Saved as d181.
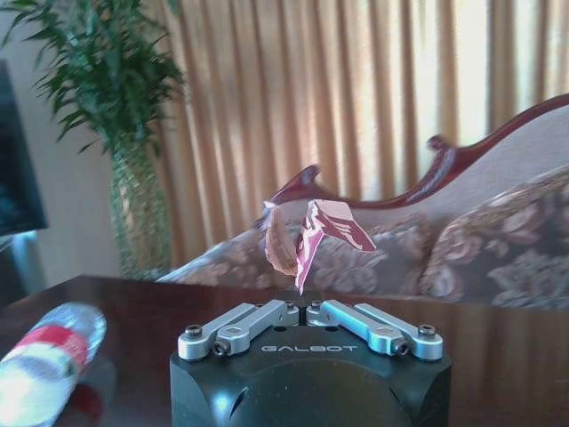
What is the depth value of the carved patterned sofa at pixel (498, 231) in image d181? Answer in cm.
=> 116 cm
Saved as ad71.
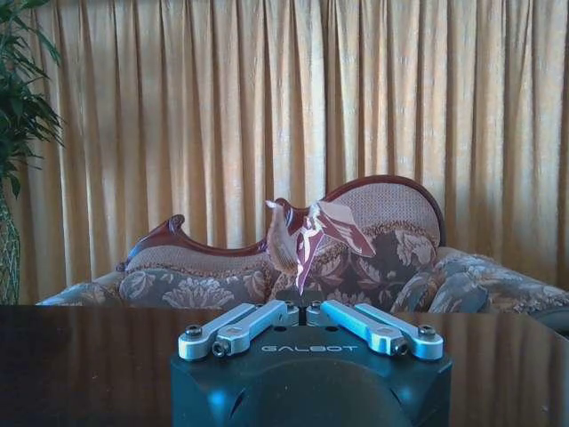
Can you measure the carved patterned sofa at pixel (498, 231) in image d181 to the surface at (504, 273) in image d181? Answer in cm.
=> 14 cm
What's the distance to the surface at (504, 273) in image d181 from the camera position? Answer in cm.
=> 112 cm
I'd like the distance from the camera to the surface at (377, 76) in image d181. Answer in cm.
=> 196 cm
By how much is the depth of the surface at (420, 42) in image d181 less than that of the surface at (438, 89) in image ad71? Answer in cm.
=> 38 cm
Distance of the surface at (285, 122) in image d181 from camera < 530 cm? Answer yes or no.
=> yes
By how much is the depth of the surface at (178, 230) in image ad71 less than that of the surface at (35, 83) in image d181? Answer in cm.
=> 39 cm
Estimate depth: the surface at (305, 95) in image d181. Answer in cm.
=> 215 cm
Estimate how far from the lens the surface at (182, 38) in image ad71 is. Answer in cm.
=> 231 cm
